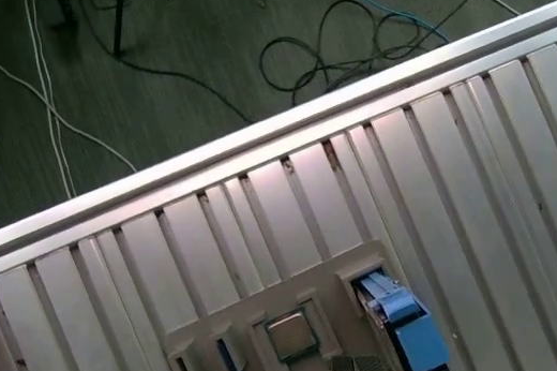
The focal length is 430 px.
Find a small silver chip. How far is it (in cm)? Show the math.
Position in the image: (291, 335)
Opposite edges: (284, 317), (299, 354)
Span in the image = sqrt((299 - 284)^2 + (354 - 317)^2) = 40 px
Physical span ≈ 3.4 cm
Distance from the camera = focal length * physical span / span in the image = 430 * 3.4 / 40 = 36.5 cm
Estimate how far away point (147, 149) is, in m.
1.198
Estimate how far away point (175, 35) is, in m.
1.213
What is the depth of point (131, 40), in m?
1.208
